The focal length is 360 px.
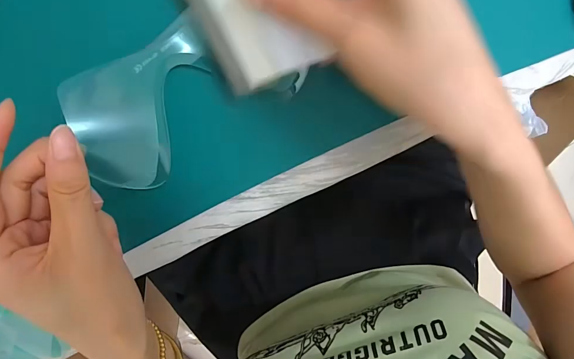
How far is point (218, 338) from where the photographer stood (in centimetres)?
37.2

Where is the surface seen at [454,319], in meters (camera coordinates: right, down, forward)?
(0.095, 0.077, 0.179)

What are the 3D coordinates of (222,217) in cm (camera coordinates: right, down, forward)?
(-4.0, 2.3, 22.5)

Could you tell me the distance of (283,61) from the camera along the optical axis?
0.165 m

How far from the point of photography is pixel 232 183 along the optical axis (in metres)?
0.220

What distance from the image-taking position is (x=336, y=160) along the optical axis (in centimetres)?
22.4

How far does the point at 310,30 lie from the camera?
0.141 meters

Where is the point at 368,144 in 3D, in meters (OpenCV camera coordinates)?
(0.050, -0.022, 0.222)

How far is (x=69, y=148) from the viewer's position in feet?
0.442

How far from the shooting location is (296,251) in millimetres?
323

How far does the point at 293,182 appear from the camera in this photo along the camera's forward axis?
0.733 ft

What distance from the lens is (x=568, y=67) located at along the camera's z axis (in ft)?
0.733
